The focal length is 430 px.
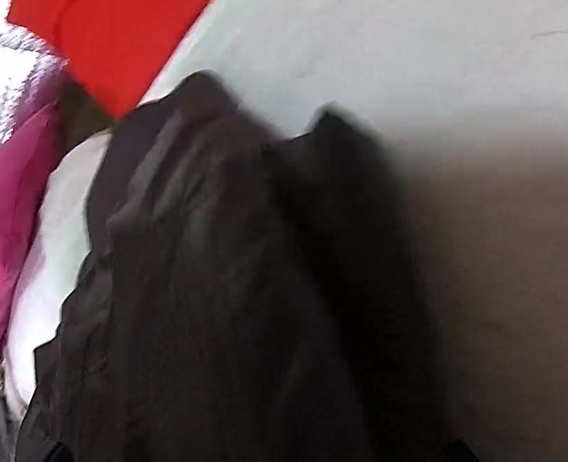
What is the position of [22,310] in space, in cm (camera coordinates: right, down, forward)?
(-35.5, 9.5, 49.9)

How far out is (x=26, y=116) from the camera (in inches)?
30.65

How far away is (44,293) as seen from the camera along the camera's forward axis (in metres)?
0.465

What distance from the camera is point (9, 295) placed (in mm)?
515

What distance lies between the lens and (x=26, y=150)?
57.9cm

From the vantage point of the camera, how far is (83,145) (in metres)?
0.529

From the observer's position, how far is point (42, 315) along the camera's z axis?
0.476m

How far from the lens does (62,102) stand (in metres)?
0.748

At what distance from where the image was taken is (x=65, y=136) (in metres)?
0.677

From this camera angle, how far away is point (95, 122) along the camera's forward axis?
0.659 m
